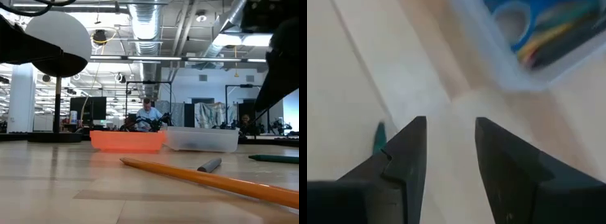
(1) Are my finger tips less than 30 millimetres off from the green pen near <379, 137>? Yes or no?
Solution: no
